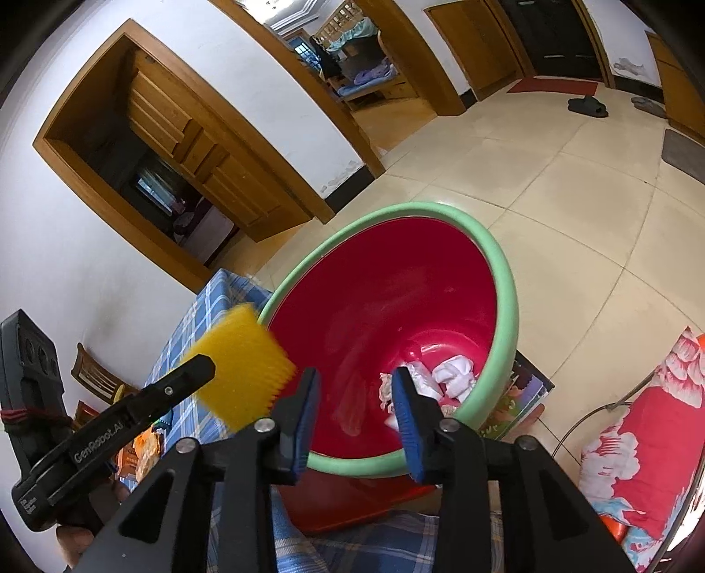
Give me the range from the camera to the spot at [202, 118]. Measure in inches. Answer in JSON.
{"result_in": 47.2}
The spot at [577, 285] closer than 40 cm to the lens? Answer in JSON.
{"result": false}
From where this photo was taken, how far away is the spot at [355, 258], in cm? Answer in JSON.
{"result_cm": 30.7}
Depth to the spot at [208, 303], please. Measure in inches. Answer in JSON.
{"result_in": 16.0}
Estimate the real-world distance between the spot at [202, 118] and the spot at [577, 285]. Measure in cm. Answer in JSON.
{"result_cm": 203.5}
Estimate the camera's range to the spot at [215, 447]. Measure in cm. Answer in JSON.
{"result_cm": 7.1}
